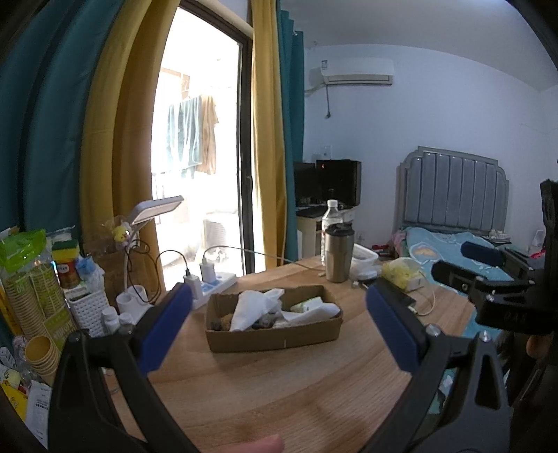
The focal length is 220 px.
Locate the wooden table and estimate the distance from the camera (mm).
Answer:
(279, 390), 271 mm

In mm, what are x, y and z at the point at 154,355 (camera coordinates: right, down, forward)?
(-55, 58, 70)

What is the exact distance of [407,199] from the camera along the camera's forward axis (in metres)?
1.968

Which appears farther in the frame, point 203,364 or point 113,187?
point 113,187

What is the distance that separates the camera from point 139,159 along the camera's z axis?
1.736ft

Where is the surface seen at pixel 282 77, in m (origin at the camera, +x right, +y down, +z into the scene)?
(0.033, -0.960, 1.151)

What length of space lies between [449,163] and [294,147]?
1682 millimetres

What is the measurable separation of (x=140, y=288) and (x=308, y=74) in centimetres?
264.6

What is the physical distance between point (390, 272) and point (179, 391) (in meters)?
0.610

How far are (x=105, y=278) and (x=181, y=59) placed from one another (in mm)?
2115

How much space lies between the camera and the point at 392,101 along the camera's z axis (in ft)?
5.939

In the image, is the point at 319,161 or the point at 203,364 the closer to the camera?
the point at 203,364

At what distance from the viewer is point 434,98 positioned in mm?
1562

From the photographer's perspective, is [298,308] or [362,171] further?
[362,171]

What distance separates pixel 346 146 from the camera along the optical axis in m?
2.152

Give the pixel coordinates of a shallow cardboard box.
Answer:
(276, 336)

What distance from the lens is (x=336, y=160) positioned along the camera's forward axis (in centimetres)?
200.0

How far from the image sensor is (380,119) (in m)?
1.930

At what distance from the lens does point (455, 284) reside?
4.52 inches
